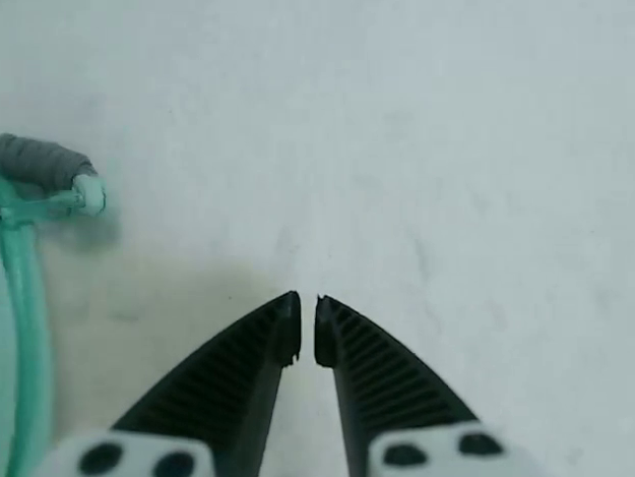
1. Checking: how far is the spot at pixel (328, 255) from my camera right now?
18.6 centimeters
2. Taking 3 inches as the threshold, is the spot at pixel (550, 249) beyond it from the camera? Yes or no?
yes
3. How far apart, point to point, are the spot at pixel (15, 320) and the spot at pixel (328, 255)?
11.7 centimeters
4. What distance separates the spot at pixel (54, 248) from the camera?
18.9 centimeters
